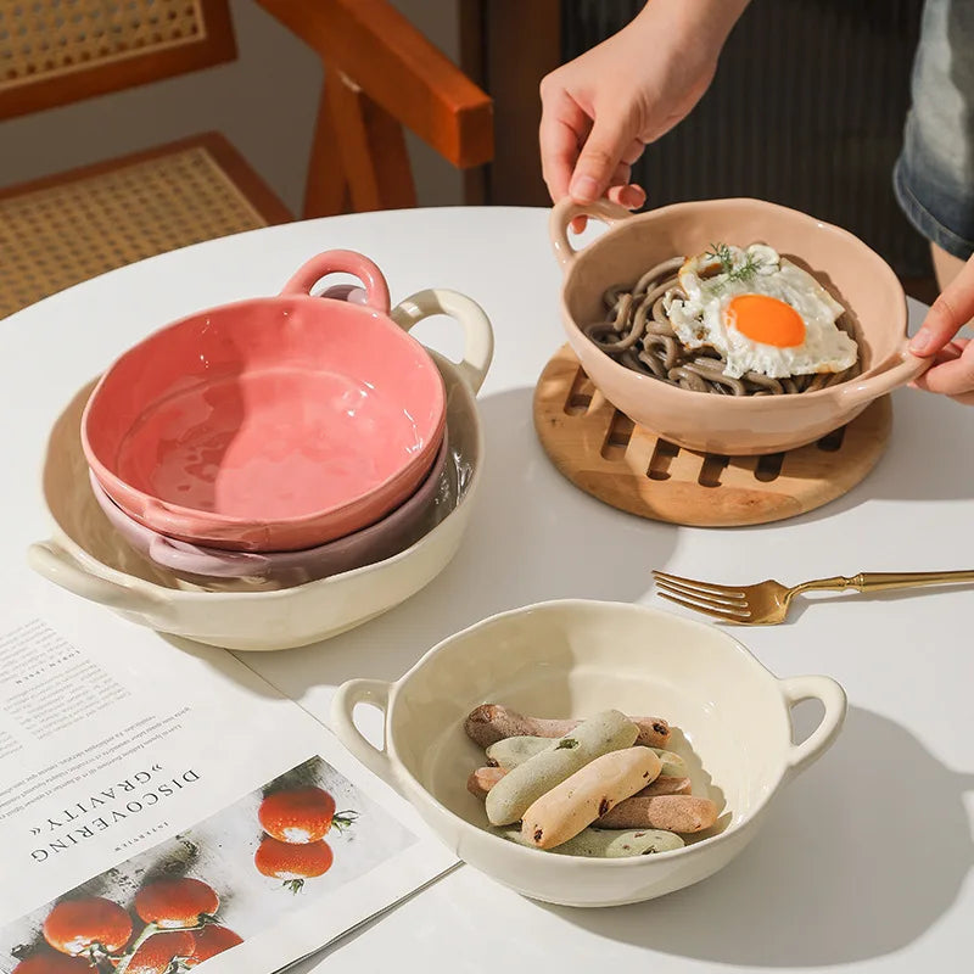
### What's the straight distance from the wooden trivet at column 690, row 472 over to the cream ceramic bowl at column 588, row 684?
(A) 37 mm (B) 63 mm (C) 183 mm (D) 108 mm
C

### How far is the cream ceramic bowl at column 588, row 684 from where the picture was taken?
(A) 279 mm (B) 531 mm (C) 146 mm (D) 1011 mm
D

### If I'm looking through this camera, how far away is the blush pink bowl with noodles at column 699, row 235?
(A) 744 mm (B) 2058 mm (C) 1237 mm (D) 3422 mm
C

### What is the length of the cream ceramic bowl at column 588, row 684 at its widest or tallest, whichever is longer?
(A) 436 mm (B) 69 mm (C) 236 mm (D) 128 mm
C

